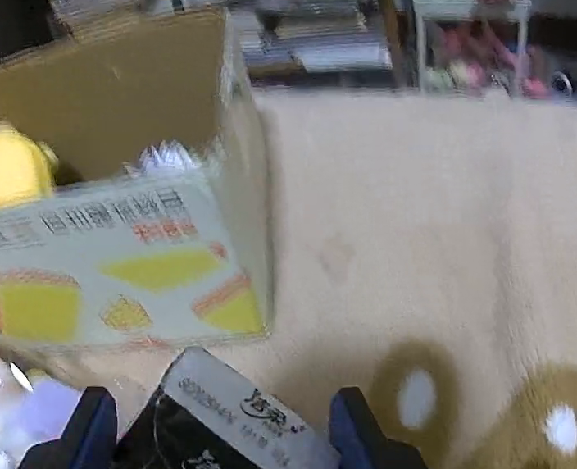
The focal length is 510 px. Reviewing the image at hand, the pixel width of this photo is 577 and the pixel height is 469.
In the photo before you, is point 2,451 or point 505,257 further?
point 505,257

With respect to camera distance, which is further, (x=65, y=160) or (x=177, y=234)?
(x=65, y=160)

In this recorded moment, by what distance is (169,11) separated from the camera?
0.93 m

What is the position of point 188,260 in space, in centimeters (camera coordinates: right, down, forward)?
(-4.0, 1.0, 20.0)

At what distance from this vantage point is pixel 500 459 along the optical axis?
0.633 feet

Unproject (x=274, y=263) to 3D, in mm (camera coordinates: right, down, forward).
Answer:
(-8, 16, 282)

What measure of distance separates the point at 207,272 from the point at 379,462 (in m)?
0.14

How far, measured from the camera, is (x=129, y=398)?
234 millimetres

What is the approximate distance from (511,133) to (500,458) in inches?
8.77

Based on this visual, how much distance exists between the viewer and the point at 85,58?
0.902 feet

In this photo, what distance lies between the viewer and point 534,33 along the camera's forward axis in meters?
1.11

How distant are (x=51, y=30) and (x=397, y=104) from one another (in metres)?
0.96

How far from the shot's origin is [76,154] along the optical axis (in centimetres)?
32.1

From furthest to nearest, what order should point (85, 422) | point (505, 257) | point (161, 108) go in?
point (161, 108) → point (505, 257) → point (85, 422)

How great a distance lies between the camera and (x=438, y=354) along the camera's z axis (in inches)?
9.15

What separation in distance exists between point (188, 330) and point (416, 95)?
0.832 ft

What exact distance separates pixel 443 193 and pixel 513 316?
0.305 ft

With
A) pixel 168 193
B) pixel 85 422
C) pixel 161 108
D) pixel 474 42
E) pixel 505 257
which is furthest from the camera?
pixel 474 42

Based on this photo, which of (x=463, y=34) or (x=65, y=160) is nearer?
(x=65, y=160)

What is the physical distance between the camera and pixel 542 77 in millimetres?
1016

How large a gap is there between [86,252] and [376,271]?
0.15 m

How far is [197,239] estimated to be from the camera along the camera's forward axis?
0.19 meters

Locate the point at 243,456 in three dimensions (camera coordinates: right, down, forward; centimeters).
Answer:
(-0.8, 4.2, 9.0)
